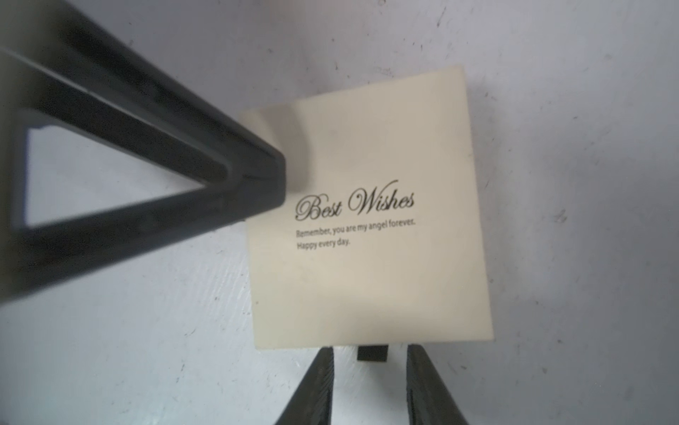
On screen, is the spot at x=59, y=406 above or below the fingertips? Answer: Below.
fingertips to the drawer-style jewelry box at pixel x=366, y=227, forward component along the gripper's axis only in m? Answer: 0.014 m.
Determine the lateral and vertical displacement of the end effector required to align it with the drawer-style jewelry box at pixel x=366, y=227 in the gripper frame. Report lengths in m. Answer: 0.003 m right; 0.045 m up.
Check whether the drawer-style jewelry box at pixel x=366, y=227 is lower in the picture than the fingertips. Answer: No.
